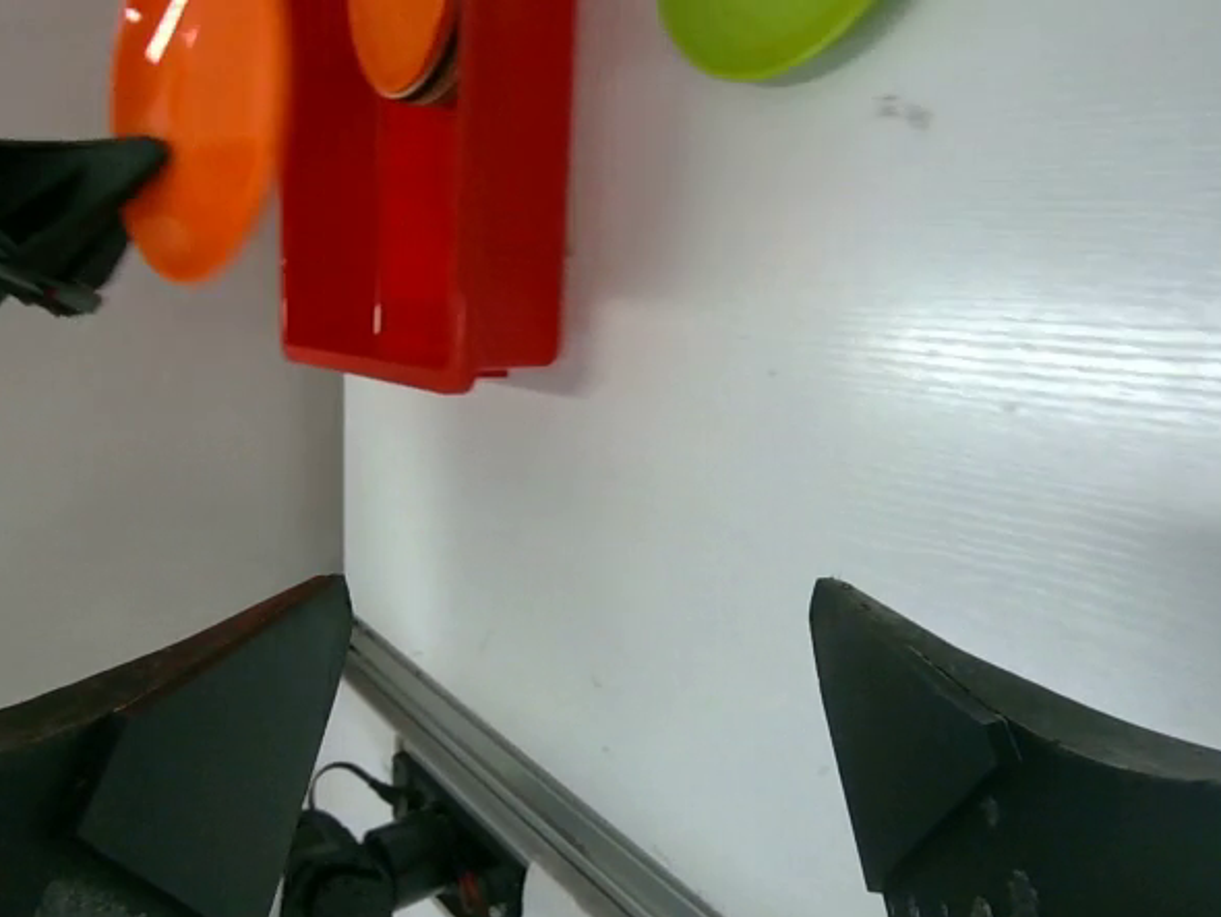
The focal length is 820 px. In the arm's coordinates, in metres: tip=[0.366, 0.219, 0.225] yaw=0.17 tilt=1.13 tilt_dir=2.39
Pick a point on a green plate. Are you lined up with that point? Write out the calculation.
Green plate: pixel (739, 40)
Where the gripper would land if lowered straight down: (1067, 523)
Gap right in the image: about -0.133 m
Gap up in the image: about 0.201 m
Image right, in the arm's axes = (cos(yaw), sin(yaw)) = (cos(0.17), sin(0.17)) = (0.986, 0.169)
Image up, in the arm's axes = (-sin(yaw), cos(yaw)) = (-0.169, 0.986)
Move = gap right * image right + gap up * image up = -0.133 * (0.986, 0.169) + 0.201 * (-0.169, 0.986) = (-0.165, 0.176) m
Target = tip + move = (0.366, 0.219) + (-0.165, 0.176) = (0.201, 0.395) m
Length of the move = sqrt((-0.165)^2 + 0.176^2) = 0.241 m
Lined up (within 0.02 m)? 0.241 >= 0.02, so no
